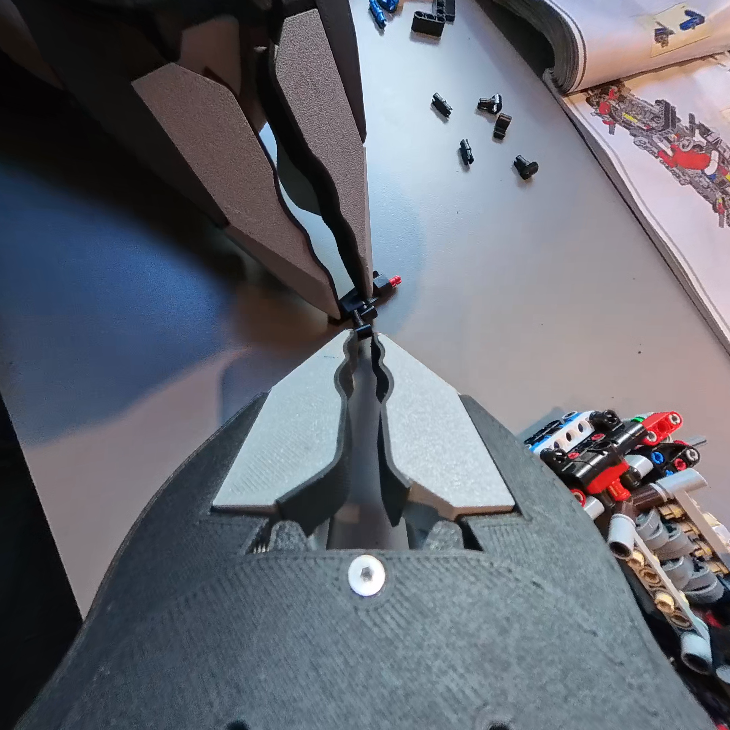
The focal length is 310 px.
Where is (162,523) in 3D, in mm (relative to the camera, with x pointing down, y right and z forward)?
(31, -40, 61)

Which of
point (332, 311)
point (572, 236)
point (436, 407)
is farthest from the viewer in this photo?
point (572, 236)

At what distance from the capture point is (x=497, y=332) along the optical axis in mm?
171

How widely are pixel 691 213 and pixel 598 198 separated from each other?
66 mm

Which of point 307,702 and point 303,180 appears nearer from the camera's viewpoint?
point 307,702

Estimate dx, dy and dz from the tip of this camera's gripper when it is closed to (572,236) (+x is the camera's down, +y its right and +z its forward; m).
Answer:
(-0.068, 0.133, 0.043)

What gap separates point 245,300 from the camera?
0.512ft

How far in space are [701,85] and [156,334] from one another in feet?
1.436

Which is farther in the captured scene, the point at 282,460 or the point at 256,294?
the point at 256,294

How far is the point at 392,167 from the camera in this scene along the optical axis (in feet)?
0.628

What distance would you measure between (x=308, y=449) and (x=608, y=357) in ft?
0.607

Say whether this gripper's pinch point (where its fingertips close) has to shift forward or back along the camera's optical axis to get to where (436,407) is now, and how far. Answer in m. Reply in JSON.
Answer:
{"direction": "back", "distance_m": 0.062}

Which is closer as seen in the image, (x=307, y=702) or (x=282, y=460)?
(x=307, y=702)

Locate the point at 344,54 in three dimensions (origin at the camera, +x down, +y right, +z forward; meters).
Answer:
(-0.111, -0.007, 0.109)

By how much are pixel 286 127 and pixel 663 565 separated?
22.1 cm

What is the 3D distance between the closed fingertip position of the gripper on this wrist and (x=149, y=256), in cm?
11.6

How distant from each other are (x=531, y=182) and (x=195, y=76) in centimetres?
19.9

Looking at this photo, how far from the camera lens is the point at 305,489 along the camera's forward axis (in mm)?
67

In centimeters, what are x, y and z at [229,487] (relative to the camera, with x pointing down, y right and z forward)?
(2.7, -3.0, 6.7)

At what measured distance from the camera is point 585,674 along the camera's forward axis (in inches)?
1.59

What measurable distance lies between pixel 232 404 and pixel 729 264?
320 mm

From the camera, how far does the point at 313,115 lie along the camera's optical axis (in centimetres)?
11.1

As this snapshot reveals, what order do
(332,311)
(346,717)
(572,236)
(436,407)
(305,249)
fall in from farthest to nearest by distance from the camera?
(572,236), (332,311), (305,249), (436,407), (346,717)

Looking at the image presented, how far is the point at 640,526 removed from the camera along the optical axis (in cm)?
11.9

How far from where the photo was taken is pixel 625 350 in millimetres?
178

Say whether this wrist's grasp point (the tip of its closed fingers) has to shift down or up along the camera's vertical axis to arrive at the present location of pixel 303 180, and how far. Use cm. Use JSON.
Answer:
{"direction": "up", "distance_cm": 7.2}

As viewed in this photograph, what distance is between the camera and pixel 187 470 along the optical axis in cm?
7.1
